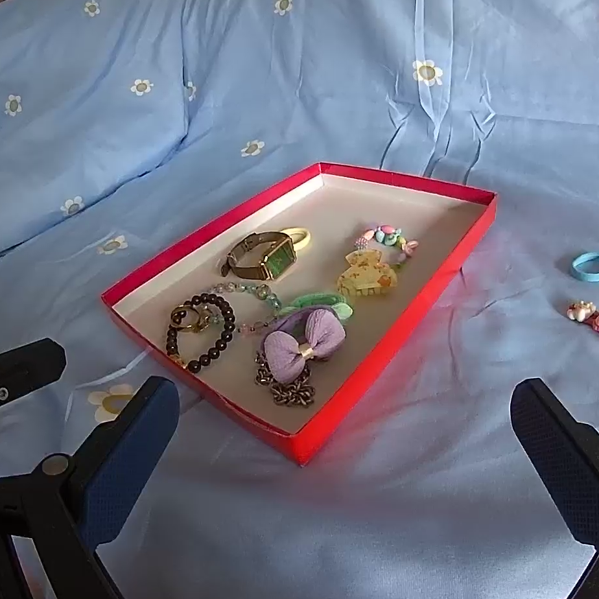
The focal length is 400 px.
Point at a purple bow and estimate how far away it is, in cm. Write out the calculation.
Pixel: (325, 332)
Opposite edges: (269, 364), (337, 319)
Span in the image = √((337 - 269)² + (364 - 319)²) = 82 px
Real span ≈ 4.6 cm
Distance = focal length · real span / span in the image = 400 · 4.6 / 82 = 22.4 cm
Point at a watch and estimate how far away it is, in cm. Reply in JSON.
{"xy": [281, 253], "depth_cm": 31.5}
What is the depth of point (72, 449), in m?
0.18
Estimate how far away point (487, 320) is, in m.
0.24
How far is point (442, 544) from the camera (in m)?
0.12
